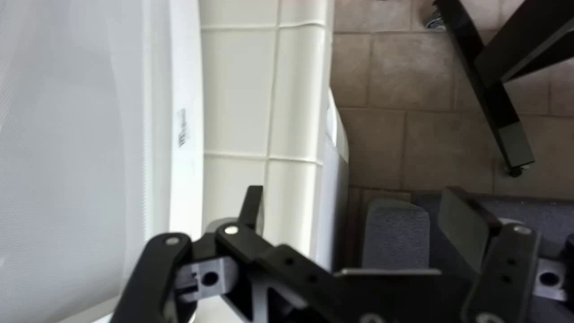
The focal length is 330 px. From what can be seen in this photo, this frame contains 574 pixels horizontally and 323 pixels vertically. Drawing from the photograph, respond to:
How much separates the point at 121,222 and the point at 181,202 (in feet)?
0.210

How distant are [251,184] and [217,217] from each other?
0.057m

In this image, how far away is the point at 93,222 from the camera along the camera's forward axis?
23.9cm

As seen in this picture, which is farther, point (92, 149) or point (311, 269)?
point (92, 149)

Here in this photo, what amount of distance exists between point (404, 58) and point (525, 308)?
1.248m

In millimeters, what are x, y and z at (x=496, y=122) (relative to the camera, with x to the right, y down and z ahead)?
(670, -131, 1065)

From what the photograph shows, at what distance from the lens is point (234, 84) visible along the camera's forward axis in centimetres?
39.2

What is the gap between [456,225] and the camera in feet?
0.473

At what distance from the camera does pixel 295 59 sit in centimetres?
37.6

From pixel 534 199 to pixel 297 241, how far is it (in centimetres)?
71.4

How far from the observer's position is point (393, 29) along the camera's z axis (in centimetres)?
120.8

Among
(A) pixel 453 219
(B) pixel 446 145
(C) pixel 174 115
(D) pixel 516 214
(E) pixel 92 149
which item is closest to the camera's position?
(A) pixel 453 219

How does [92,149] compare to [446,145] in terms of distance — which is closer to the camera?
[92,149]

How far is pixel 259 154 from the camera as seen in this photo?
376 mm

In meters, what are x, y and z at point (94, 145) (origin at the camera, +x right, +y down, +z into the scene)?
(-0.143, -0.013, 0.241)

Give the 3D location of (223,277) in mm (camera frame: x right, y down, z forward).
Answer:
(-23, 40, 115)

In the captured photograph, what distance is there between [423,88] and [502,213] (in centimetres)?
56.8

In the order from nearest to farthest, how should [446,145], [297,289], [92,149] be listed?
[297,289]
[92,149]
[446,145]

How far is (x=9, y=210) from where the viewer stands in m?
0.177

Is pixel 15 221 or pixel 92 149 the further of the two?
pixel 92 149

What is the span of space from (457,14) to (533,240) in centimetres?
121.3

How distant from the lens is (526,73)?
1009 mm

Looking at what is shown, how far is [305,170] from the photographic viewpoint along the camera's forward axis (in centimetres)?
36.1
